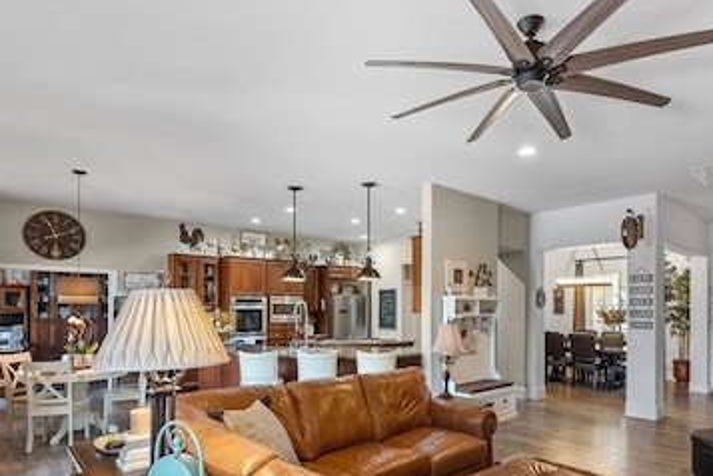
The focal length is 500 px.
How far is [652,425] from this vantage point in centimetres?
517

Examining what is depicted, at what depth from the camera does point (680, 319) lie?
806cm

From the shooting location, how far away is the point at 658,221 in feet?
18.9

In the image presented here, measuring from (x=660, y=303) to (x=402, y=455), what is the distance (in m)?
4.41

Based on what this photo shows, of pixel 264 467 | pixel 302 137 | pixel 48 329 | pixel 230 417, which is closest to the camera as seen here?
pixel 264 467

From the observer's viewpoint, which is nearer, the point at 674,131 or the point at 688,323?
the point at 674,131

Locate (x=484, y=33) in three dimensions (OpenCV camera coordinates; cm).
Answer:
(69, -104, 271)

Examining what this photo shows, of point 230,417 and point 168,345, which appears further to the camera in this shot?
point 230,417

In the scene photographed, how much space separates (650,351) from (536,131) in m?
3.43

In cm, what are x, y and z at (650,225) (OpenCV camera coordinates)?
(362, -14, 575)

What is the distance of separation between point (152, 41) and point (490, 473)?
3019 mm

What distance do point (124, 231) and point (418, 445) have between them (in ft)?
21.5

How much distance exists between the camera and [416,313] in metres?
8.85

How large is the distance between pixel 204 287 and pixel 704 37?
767cm

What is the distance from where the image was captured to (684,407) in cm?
606

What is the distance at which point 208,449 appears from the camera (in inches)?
76.2

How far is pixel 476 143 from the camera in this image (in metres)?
4.37

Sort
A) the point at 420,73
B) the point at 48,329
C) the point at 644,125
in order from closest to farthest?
the point at 420,73 → the point at 644,125 → the point at 48,329

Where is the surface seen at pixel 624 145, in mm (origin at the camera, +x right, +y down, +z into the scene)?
(2377, -794, 4262)

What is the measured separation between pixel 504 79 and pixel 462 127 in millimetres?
1269

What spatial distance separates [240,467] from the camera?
1.72 m

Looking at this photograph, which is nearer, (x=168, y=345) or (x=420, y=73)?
(x=168, y=345)

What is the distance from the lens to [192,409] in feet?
8.95
